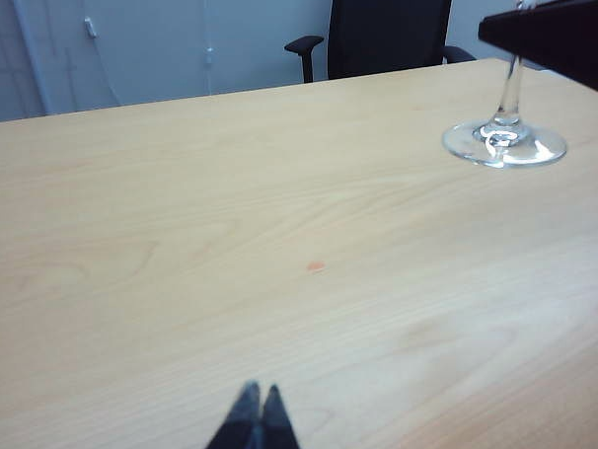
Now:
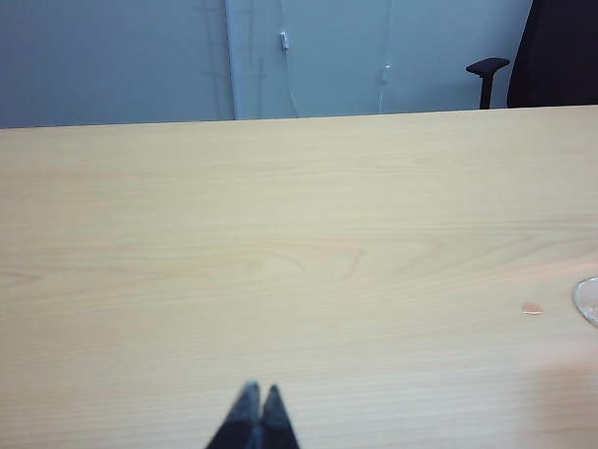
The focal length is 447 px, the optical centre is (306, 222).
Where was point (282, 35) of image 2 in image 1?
[87, 21]
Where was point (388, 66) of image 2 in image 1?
[209, 50]
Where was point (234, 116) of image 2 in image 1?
[46, 116]
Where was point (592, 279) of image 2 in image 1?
[368, 229]
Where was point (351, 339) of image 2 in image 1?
[137, 337]
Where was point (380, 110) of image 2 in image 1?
[211, 94]
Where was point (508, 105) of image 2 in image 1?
[328, 77]
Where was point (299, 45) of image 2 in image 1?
[108, 32]
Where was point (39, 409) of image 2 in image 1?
out of view
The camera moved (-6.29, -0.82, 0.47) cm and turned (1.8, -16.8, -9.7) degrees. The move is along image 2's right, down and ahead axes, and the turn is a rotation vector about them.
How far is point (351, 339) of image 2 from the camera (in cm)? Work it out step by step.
Same point in image 1: (137, 337)
Lens distortion: small
Corrected for the turn = (137, 337) rotated by (-1.8, 16.8, 9.7) degrees = (258, 326)
Shift in x = 258 - 351 = -93 px
Pixels from centre = 258 - 306 = -48 px
Depth = (focal length * move right - pixels from centre * move ahead) / shift = (447 * (-6.29) - (-48) * 0.47) / (-93) = (-2811.63 - (-22.56)) / (-93) = -2789.07 / (-93) = 30.0 cm
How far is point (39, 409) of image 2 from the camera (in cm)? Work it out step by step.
Same point in image 1: out of view, so can't triangulate
Estimated depth: about 25.8 cm
